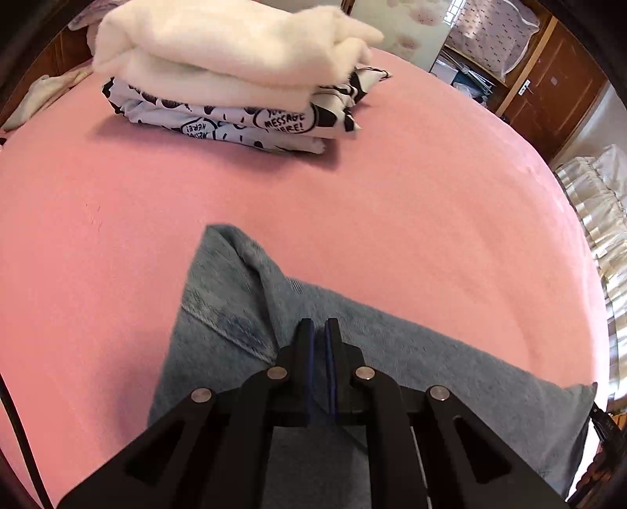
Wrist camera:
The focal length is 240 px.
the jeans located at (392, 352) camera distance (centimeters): 12.7
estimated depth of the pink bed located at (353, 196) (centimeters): 19.5
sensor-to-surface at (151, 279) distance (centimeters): 12.5
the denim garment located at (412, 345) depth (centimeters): 13.3
